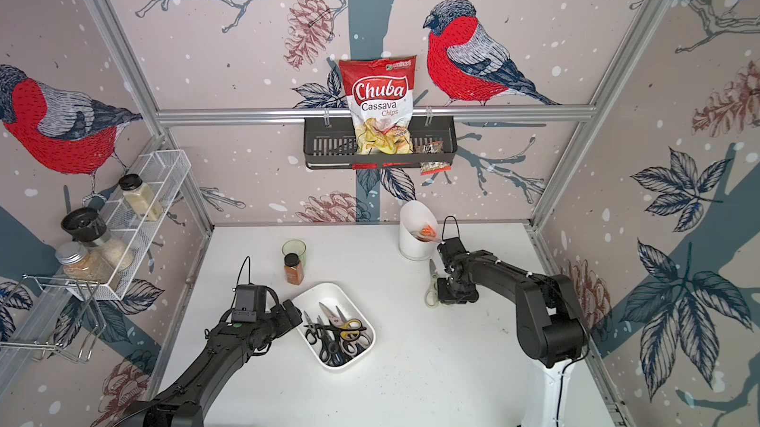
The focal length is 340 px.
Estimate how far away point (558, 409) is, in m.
0.608
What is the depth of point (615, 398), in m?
0.891
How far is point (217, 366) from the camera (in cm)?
53.4
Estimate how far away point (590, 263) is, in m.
1.006
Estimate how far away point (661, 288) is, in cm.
77.4
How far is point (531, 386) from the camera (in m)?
0.626
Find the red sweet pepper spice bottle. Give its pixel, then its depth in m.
(294, 268), 1.014 m
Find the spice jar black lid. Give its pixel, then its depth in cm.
(139, 195), 74.4 cm
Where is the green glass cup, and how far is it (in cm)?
(291, 246), 109.6 cm
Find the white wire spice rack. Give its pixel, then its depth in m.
(132, 222), 0.806 m
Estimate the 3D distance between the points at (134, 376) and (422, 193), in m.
1.013
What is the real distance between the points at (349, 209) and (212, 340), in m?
0.755
